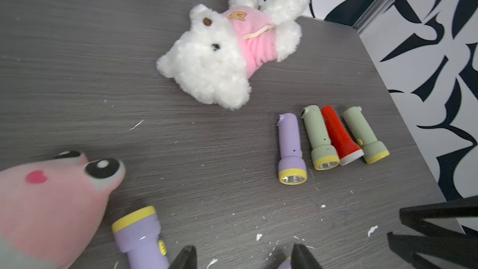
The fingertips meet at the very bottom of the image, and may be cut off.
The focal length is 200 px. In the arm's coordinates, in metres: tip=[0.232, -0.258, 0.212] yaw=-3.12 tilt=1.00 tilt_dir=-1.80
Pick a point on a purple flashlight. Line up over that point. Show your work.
Purple flashlight: pixel (137, 229)
Spot straight below the gripper: (187, 256)
Error right in the picture: about -0.061 m
Error up in the picture: about 0.025 m
Picture right, in the arm's axes = (cos(yaw), sin(yaw)) = (cos(-3.12), sin(-3.12)) = (-1.000, -0.022)
Picture up, in the arm's axes = (-sin(yaw), cos(yaw)) = (0.022, -1.000)
Move = error right * picture right + error up * picture up = -0.061 * (-1.000, -0.022) + 0.025 * (0.022, -1.000) = (0.062, -0.024) m
Goal = tip + move = (0.232, -0.258) + (0.062, -0.024) = (0.294, -0.282) m
Length of the move = sqrt(0.062^2 + (-0.024)^2) = 0.066 m
Already lined up (within 0.02 m)? 0.066 >= 0.02, so no
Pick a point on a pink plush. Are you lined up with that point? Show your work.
Pink plush: pixel (31, 214)
Spot straight below the gripper: (187, 256)
Error right in the picture: about -0.133 m
Error up in the picture: about 0.029 m
Picture right, in the arm's axes = (cos(yaw), sin(yaw)) = (cos(-3.12), sin(-3.12)) = (-1.000, -0.022)
Picture up, in the arm's axes = (-sin(yaw), cos(yaw)) = (0.022, -1.000)
Move = error right * picture right + error up * picture up = -0.133 * (-1.000, -0.022) + 0.029 * (0.022, -1.000) = (0.134, -0.026) m
Goal = tip + move = (0.232, -0.258) + (0.134, -0.026) = (0.366, -0.284) m
Length of the move = sqrt(0.134^2 + (-0.026)^2) = 0.136 m
Lined up (within 0.02 m)? 0.136 >= 0.02, so no
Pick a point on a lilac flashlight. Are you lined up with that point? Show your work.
Lilac flashlight: pixel (292, 164)
Spot straight below the gripper: (187, 256)
Error right in the picture: about 0.145 m
Error up in the picture: about 0.121 m
Picture right, in the arm's axes = (cos(yaw), sin(yaw)) = (cos(-3.12), sin(-3.12)) = (-1.000, -0.022)
Picture up, in the arm's axes = (-sin(yaw), cos(yaw)) = (0.022, -1.000)
Move = error right * picture right + error up * picture up = 0.145 * (-1.000, -0.022) + 0.121 * (0.022, -1.000) = (-0.142, -0.124) m
Goal = tip + move = (0.232, -0.258) + (-0.142, -0.124) = (0.090, -0.382) m
Length of the move = sqrt((-0.142)^2 + (-0.124)^2) = 0.189 m
Lined up (within 0.02 m)? 0.189 >= 0.02, so no
